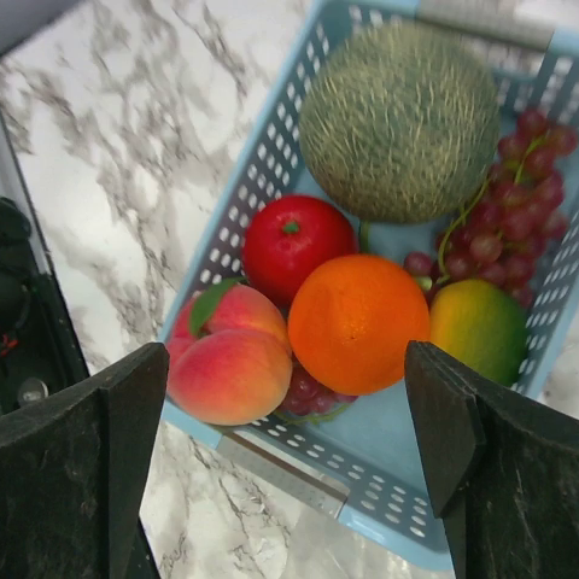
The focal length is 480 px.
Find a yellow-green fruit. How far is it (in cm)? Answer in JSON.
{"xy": [478, 322], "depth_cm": 26.0}
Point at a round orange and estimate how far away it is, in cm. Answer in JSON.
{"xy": [357, 313], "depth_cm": 24.1}
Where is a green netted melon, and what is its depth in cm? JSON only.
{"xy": [399, 120], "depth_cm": 24.2}
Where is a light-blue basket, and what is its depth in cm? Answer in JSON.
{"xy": [351, 467], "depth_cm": 30.8}
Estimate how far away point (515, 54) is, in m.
0.281
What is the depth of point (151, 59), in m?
0.428
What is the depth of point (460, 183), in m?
0.265
